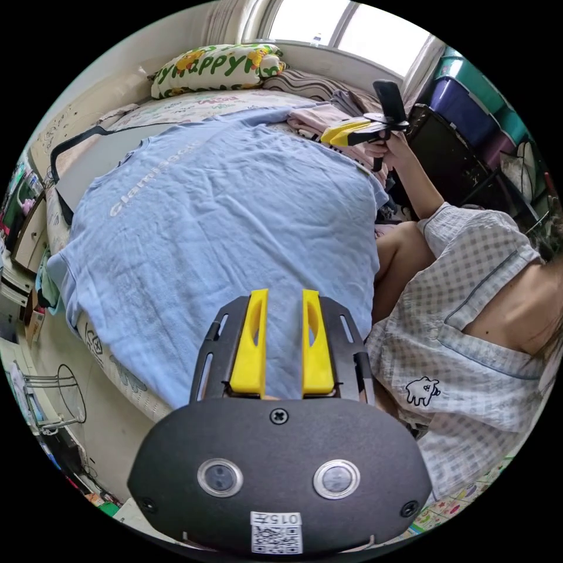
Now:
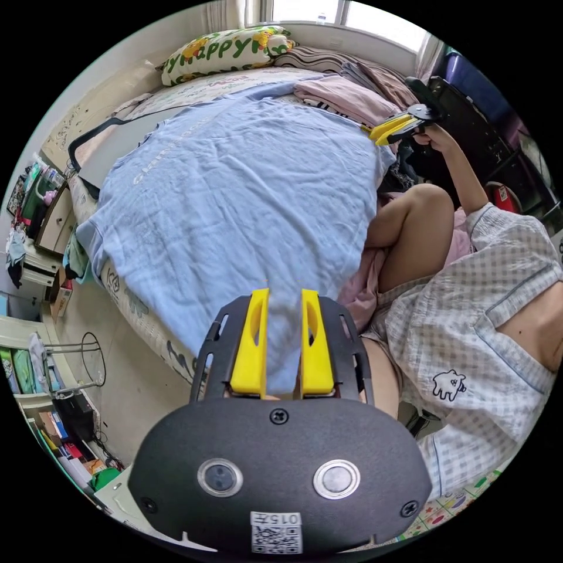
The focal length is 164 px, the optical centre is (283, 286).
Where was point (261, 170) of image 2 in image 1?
[267, 220]
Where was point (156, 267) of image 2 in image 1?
[149, 338]
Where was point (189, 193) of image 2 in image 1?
[181, 242]
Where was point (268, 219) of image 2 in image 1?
[284, 286]
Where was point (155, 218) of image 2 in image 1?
[139, 271]
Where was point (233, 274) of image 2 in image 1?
hidden
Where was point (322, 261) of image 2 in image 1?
hidden
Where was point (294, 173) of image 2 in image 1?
[303, 225]
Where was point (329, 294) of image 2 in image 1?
hidden
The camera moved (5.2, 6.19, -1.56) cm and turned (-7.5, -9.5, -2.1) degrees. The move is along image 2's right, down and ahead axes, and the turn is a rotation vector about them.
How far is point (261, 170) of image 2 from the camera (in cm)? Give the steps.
In image 1: (267, 220)
Lens distortion: too large to triangulate
Depth ≈ 22.0 cm
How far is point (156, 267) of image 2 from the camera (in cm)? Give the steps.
In image 1: (149, 338)
Lens distortion: too large to triangulate
Depth ≈ 19.6 cm
